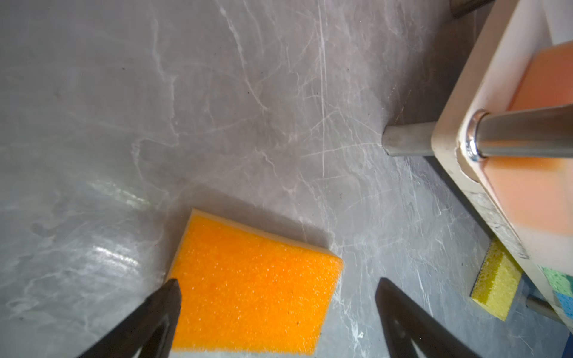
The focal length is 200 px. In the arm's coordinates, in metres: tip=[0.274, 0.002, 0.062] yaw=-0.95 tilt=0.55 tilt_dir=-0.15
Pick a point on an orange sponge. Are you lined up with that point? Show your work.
Orange sponge: pixel (251, 291)
Where the gripper would land: (255, 258)
Offset right in the picture ≈ -0.003 m
Offset up in the picture ≈ -0.020 m
Picture right, in the arm's axes = (cos(yaw), sin(yaw)) = (cos(-0.95), sin(-0.95)) = (0.582, -0.813)
Picture up, in the arm's axes = (-sin(yaw), cos(yaw)) = (0.813, 0.582)
Move = offset right × picture right + offset up × picture up = -0.003 × (0.582, -0.813) + (-0.020) × (0.813, 0.582) = (-0.018, -0.009) m
Goal = tip + move = (0.274, 0.002) + (-0.018, -0.009) = (0.256, -0.007) m
Distance to move = √((-0.018)² + (-0.009)²) = 0.02012 m
Lined up (within 0.02 m)? 0.02012 ≥ 0.02, so no
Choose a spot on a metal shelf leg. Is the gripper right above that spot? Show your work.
Metal shelf leg: pixel (406, 143)
Where the gripper would land: (255, 258)
Offset right in the picture ≈ 0.127 m
Offset up in the picture ≈ 0.070 m
Picture right, in the arm's axes = (cos(yaw), sin(yaw)) = (cos(-0.95), sin(-0.95)) = (0.582, -0.813)
Picture up, in the arm's axes = (-sin(yaw), cos(yaw)) = (0.813, 0.582)
Move = offset right × picture right + offset up × picture up = 0.127 × (0.582, -0.813) + 0.070 × (0.813, 0.582) = (0.131, -0.063) m
Goal = tip + move = (0.274, 0.002) + (0.131, -0.063) = (0.405, -0.061) m
Distance to move = √(0.131² + (-0.063)²) = 0.145 m
Lined up (within 0.02 m)? 0.145 ≥ 0.02, so no
